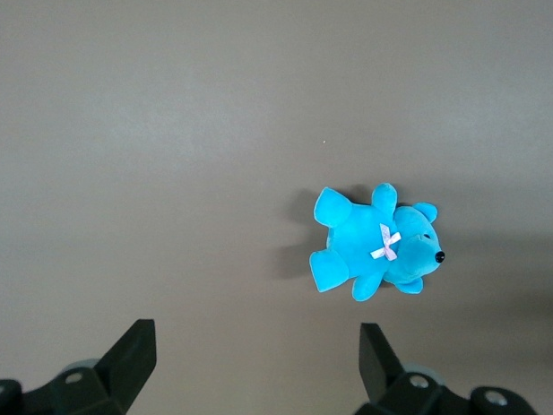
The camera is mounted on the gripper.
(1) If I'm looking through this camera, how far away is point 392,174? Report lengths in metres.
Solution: 0.53 metres
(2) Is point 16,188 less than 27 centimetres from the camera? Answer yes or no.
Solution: No
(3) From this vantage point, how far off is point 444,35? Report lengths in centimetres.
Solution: 50 centimetres
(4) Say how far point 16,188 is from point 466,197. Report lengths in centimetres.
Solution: 71 centimetres
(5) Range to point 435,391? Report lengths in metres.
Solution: 0.09 metres
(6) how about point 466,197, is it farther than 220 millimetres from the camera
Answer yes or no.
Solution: Yes
